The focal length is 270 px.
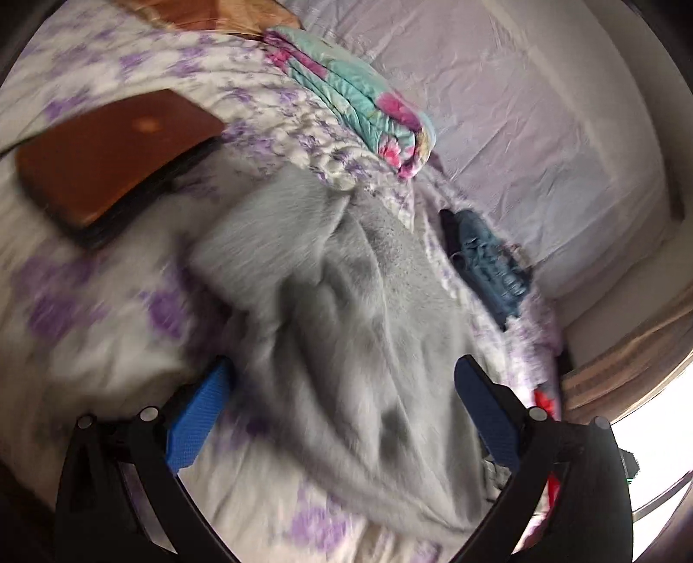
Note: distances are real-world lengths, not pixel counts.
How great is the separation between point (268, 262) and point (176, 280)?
4.5 centimetres

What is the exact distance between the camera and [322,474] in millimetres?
94

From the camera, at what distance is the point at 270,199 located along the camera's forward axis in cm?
10.1

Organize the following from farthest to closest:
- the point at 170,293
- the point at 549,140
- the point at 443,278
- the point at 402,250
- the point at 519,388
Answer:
the point at 549,140 > the point at 519,388 > the point at 443,278 > the point at 402,250 > the point at 170,293

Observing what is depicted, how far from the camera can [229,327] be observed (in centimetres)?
10.3

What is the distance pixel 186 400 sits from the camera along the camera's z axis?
69 millimetres

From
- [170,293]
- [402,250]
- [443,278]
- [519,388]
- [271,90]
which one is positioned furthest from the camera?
[519,388]

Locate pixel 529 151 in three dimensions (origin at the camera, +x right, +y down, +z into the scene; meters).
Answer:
(0.627, -0.454, 0.661)

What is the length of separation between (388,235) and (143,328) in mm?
130

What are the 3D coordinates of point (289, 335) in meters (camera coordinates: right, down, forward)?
(-0.020, 0.019, 0.097)

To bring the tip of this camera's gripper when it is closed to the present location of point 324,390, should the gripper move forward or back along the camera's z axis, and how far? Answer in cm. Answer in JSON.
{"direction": "back", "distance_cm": 3.6}

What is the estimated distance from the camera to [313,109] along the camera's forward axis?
35.1 centimetres

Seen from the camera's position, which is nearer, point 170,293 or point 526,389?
point 170,293

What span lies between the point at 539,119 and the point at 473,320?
776 mm

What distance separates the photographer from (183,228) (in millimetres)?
113

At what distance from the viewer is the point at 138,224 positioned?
94 mm

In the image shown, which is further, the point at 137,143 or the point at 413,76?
the point at 413,76

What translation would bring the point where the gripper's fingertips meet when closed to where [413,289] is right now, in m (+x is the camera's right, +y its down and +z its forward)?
(0.046, -0.032, 0.040)

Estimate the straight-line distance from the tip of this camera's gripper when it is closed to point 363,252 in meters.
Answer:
0.053

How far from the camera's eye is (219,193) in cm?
14.3

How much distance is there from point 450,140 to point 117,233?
3.034 feet

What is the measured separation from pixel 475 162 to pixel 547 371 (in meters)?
0.818

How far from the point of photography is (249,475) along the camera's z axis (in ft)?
0.259

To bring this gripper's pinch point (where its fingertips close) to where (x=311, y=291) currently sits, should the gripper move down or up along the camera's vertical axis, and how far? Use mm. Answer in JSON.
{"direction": "up", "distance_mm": 33}

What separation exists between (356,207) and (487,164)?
0.856 meters

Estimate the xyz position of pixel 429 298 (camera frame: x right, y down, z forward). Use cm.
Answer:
(6.1, 0.9, 18.4)
